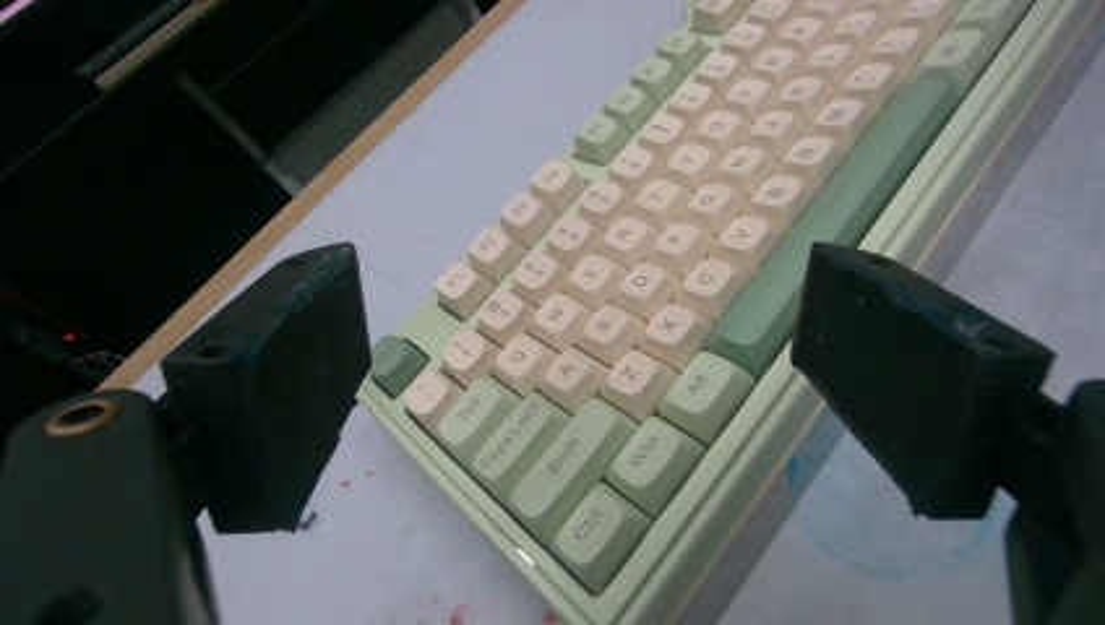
> Tell me the distance between the Ctrl key @ column 603, row 527 and the keyboard @ column 585, row 386. (Unit: centimeters) Digits only.
4.3
> What width must the gripper clear to close on the Ctrl key @ column 603, row 527? (Unit: centimeters) Digits only.
2.2
